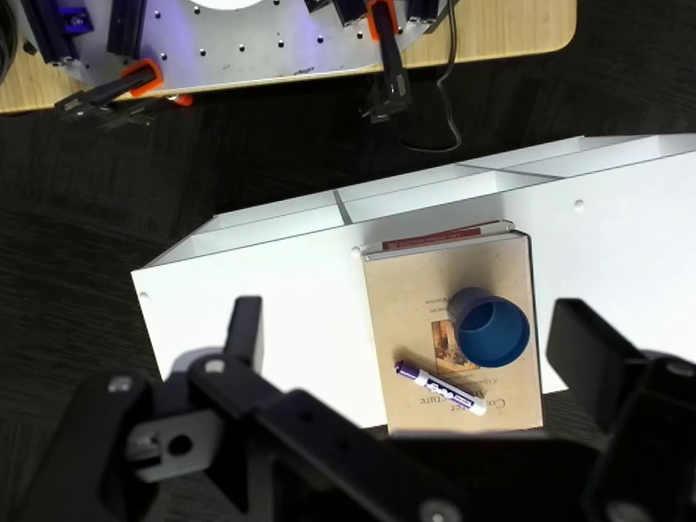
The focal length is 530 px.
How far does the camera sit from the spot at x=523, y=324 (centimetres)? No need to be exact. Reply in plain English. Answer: From the viewpoint of this photo, the spot at x=523, y=324 is 57cm away.
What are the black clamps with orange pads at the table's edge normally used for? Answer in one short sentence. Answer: They are used to hold things firmly in place.
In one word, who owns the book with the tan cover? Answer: Unknown
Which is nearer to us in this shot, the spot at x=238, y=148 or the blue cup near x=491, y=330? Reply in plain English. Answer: In this photo, of the spot at x=238, y=148 and the blue cup near x=491, y=330, the one closer to the camera is the blue cup near x=491, y=330.
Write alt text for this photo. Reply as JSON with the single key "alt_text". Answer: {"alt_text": "Overhead view of a cup and a marker resting on books on a white shelf unit, with black gripper parts in the foreground and a clamped metal plate on a wooden table above."}
